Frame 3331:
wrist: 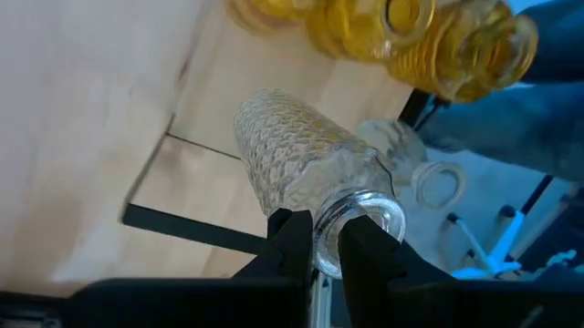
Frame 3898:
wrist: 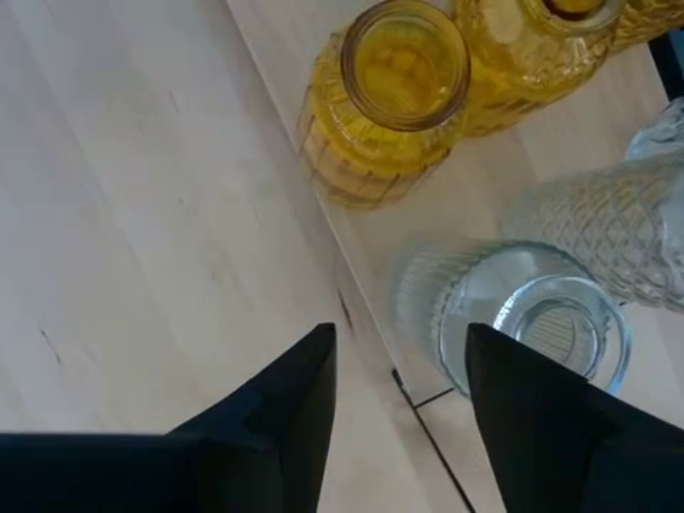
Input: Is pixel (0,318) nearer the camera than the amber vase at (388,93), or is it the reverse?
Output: amber vase at (388,93)
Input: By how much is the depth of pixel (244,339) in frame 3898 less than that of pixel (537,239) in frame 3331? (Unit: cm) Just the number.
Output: 152.3
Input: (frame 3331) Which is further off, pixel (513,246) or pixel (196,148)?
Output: pixel (513,246)
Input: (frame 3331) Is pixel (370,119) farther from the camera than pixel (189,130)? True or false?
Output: True
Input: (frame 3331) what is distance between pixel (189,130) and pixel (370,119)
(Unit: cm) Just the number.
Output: 17.0
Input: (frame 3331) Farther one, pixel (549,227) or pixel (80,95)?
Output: pixel (549,227)
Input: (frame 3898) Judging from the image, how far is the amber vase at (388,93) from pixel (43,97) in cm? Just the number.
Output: 23.1
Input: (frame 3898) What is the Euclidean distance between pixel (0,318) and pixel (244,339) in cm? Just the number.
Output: 13.8
